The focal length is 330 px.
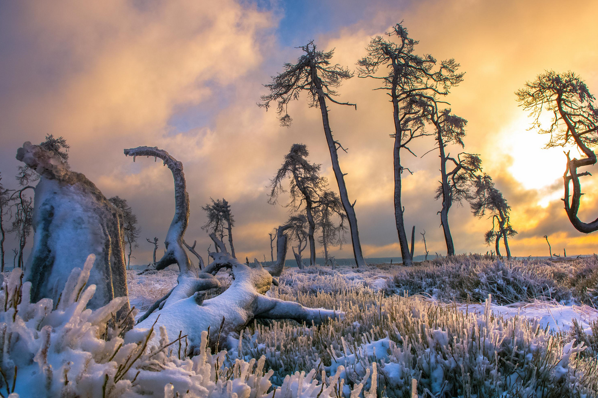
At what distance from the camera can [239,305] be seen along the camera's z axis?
3.97 meters

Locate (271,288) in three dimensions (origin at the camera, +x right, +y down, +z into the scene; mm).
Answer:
(-747, 2380, 8756)

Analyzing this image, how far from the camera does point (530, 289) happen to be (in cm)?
747

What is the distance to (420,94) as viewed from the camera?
1807cm

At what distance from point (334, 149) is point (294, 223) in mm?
10996

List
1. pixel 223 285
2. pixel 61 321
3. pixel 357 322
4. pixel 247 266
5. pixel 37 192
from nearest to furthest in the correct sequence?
1. pixel 61 321
2. pixel 37 192
3. pixel 357 322
4. pixel 247 266
5. pixel 223 285

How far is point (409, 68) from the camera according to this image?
1771 centimetres

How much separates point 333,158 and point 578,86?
11.4 meters

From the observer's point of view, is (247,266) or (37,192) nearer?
(37,192)

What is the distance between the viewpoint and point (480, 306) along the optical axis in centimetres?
609

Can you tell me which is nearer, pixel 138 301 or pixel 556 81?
pixel 138 301

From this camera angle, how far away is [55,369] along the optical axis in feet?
3.27

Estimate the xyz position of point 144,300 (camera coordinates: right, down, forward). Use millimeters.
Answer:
(-3425, 2248, 7249)

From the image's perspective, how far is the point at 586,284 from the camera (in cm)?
782

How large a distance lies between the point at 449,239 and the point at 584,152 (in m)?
7.77

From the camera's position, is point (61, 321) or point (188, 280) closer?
point (61, 321)

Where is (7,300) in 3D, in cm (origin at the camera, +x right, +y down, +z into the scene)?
(-108, 38, 121)

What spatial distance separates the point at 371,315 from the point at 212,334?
79.9 inches

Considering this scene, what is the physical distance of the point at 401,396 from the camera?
248cm

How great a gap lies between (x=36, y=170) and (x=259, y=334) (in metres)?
2.88

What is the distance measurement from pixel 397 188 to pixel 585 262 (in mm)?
8072

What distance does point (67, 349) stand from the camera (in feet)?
3.41

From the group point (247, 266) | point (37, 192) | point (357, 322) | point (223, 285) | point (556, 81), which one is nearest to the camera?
point (37, 192)
